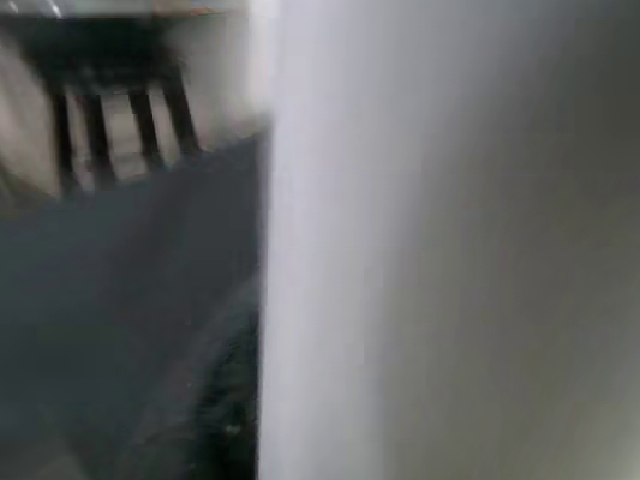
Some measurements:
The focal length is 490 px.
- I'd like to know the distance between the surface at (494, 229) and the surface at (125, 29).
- 921 millimetres.
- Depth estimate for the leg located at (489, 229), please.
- 48 millimetres.
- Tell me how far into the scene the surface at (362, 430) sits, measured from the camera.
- 62 millimetres.
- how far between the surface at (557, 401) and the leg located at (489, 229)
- 24 millimetres.
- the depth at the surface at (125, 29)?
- 824 millimetres.
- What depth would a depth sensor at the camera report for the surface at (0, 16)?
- 876 millimetres.
